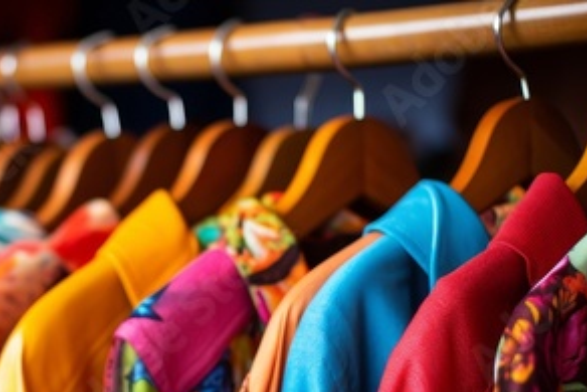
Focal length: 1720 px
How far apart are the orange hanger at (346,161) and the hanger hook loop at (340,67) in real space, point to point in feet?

Approx. 0.3 ft

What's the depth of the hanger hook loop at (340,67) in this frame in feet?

Approx. 4.9 ft

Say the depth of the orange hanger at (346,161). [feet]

Approx. 4.9 ft

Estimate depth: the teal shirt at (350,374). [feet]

Approx. 4.3 ft

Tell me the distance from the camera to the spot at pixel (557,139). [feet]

Approx. 4.7 ft

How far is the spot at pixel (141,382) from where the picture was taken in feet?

Approx. 4.4 ft

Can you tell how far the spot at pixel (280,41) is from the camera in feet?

Approx. 5.0 ft

